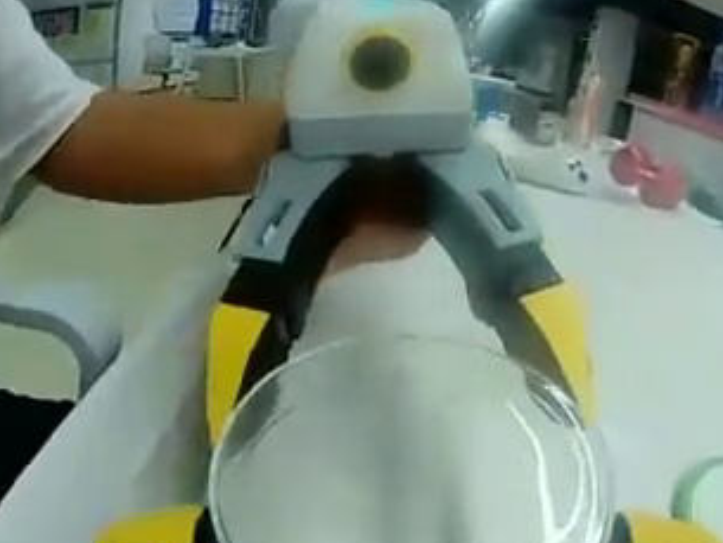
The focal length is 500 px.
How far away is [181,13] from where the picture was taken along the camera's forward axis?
5.338 meters

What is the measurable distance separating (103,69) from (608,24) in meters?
5.914

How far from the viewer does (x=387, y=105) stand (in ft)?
0.612

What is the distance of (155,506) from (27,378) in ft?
5.121

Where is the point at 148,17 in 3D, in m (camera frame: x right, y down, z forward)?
(-2.460, -2.804, 4.730)

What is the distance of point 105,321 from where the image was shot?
0.421 m

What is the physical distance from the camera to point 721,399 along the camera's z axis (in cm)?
24.6

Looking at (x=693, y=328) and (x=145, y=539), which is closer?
(x=145, y=539)

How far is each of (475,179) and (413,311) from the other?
5.47 inches

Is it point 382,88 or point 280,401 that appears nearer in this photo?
point 280,401

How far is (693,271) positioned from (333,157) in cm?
43.3

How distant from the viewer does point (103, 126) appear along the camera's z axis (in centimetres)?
30.7

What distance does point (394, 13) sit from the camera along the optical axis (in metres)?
0.168

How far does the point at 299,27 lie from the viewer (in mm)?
190

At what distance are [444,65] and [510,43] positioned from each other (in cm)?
664.1

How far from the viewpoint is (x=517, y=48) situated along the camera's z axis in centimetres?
587.0

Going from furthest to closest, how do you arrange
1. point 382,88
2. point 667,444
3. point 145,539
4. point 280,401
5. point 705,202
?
point 705,202 → point 667,444 → point 382,88 → point 280,401 → point 145,539

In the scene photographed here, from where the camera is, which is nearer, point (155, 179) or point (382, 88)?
point (382, 88)

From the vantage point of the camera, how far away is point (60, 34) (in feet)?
12.533

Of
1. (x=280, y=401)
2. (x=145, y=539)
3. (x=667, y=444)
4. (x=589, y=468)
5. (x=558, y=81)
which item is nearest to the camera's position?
(x=145, y=539)

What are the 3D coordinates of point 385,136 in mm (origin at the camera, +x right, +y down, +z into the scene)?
(9, -54, 196)

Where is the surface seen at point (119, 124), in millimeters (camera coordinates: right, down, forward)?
(-170, -101, 308)

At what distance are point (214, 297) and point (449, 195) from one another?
0.582ft
